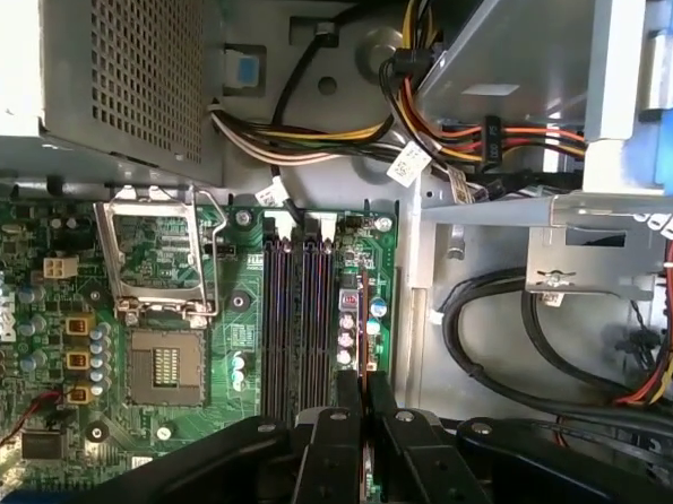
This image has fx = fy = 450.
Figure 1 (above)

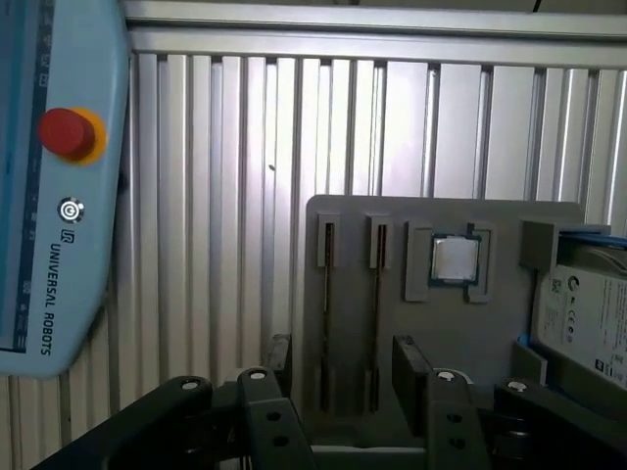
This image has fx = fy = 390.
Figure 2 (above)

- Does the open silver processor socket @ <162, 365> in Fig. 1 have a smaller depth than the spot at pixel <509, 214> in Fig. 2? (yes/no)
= yes
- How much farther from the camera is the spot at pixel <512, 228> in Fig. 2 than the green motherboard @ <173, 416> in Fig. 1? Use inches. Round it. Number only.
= 2
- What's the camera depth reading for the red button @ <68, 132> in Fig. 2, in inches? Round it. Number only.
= 9
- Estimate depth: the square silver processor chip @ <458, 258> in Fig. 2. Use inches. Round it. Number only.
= 11
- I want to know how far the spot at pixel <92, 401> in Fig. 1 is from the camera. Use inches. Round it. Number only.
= 9
